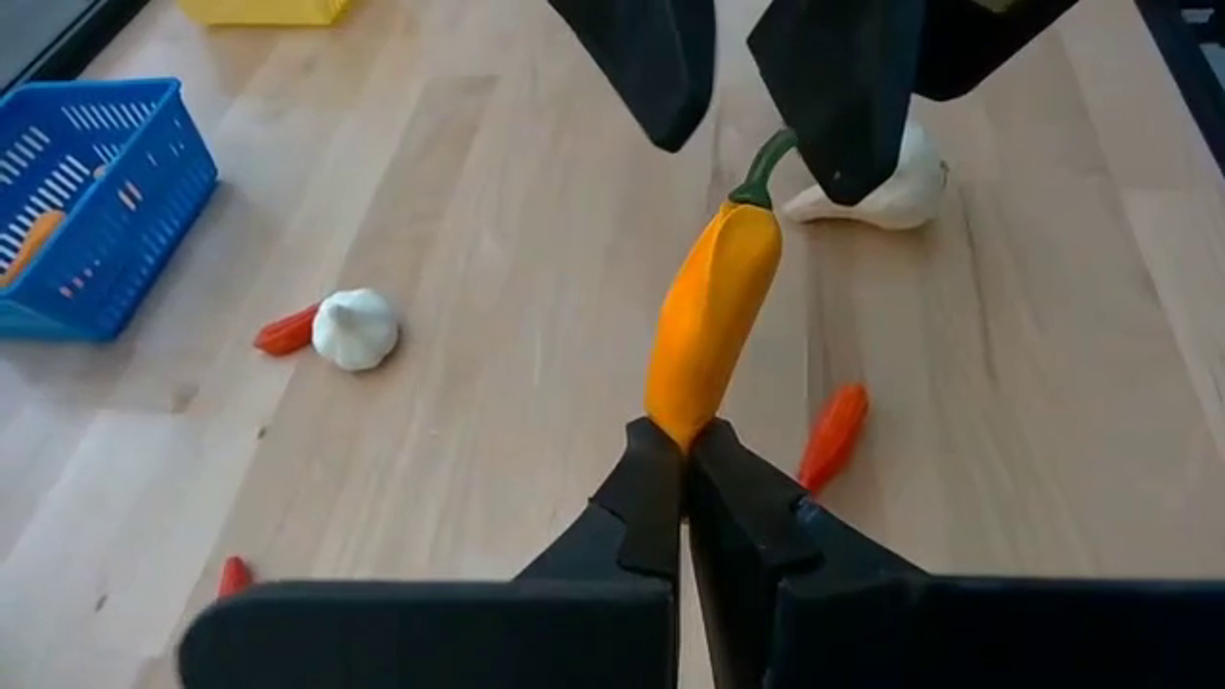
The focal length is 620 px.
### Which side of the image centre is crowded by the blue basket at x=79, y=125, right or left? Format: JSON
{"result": "left"}

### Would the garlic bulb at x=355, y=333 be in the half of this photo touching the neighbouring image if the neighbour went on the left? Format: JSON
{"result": "yes"}

